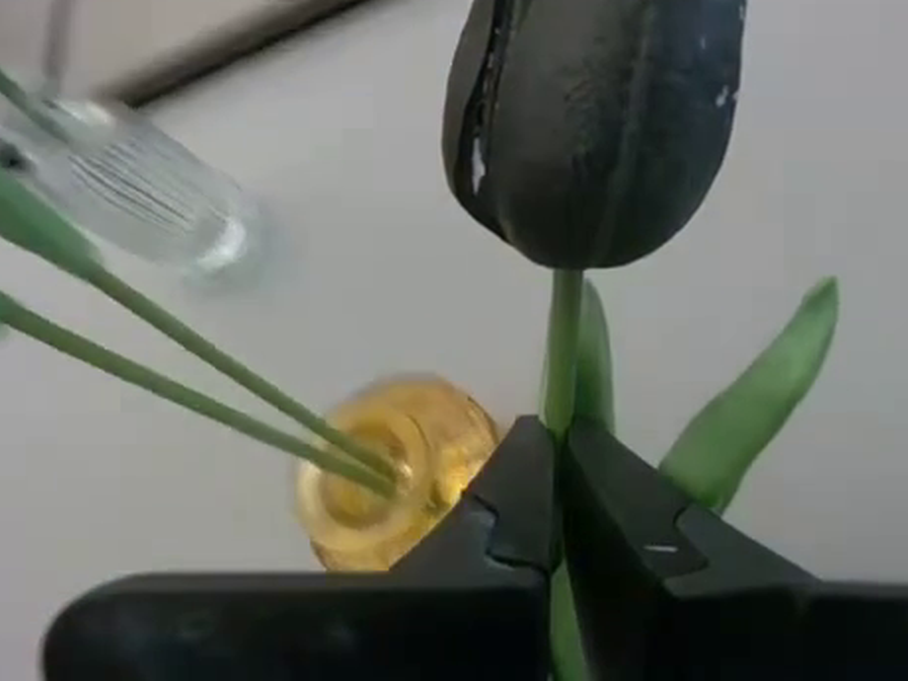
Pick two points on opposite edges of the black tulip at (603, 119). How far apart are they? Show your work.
Real span: about 3.9 cm
Endpoints: (445, 119), (731, 119)
Span in the image = 731 - 445 = 286 px
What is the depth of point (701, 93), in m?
0.079
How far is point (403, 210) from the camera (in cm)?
33.7
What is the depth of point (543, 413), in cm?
10.2
